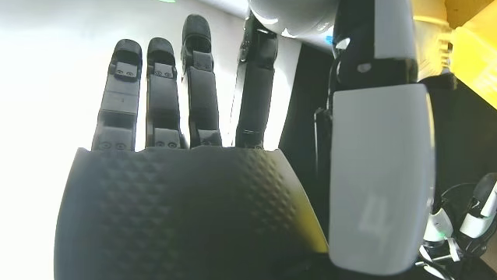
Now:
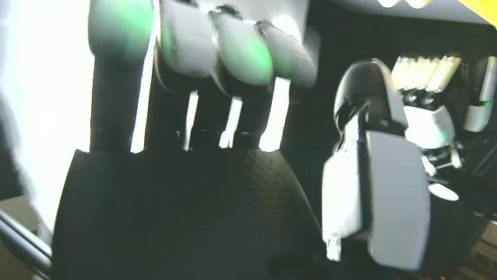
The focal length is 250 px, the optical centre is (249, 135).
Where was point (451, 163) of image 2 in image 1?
[449, 255]
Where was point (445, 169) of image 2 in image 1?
[443, 259]
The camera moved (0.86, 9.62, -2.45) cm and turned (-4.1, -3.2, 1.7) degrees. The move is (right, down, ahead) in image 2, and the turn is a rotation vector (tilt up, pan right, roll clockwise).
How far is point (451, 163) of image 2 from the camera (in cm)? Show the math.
In image 1: (449, 255)
Lens distortion: too large to triangulate
Depth by eye ≈ 34.9 cm
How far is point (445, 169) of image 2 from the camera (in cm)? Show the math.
In image 1: (443, 259)
Lens distortion: too large to triangulate
Depth by eye ≈ 36.5 cm
